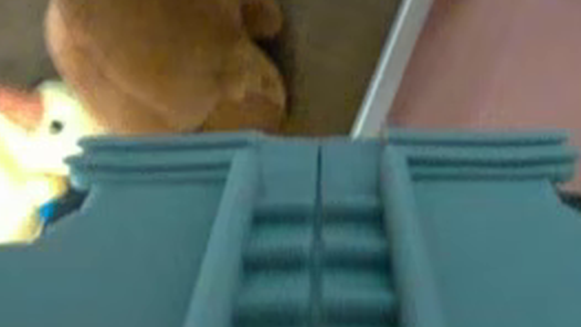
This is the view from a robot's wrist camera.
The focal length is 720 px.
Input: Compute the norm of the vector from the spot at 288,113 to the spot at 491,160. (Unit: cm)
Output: Roughly 25.6 cm.
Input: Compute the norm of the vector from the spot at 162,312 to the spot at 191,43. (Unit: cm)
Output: Roughly 24.5 cm.
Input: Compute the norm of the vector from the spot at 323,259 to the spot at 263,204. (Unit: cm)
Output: Roughly 1.1 cm.
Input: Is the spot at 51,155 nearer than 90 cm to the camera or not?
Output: Yes.
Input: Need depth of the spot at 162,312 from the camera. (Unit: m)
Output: Roughly 0.067 m.
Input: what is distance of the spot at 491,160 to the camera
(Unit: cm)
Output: Roughly 8.6 cm.
